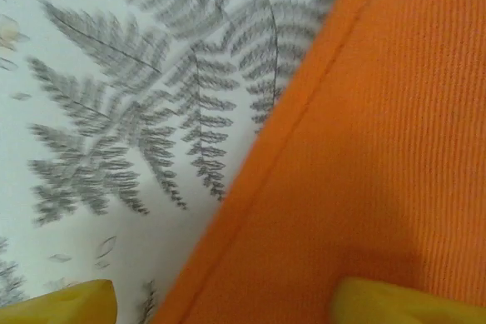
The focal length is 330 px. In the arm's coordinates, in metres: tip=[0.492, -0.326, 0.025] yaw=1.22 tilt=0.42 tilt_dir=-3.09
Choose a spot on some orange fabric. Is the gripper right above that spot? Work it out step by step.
Orange fabric: pixel (361, 181)
Going straight down, the gripper lands at: (230, 288)
Offset right in the picture ≈ 0.036 m
Offset up in the picture ≈ 0.032 m
Picture right, in the arm's axes = (cos(yaw), sin(yaw)) = (cos(1.22), sin(1.22)) = (0.344, 0.939)
Picture up, in the arm's axes = (-sin(yaw), cos(yaw)) = (-0.939, 0.344)
Move = offset right * picture right + offset up * picture up = 0.036 * (0.344, 0.939) + 0.032 * (-0.939, 0.344) = (-0.018, 0.045) m
Goal = tip + move = (0.492, -0.326) + (-0.018, 0.045) = (0.474, -0.281) m
Distance to move = sqrt((-0.018)^2 + 0.045^2) = 0.048 m
Lined up (within 0.02 m)? 0.048 >= 0.02, so no
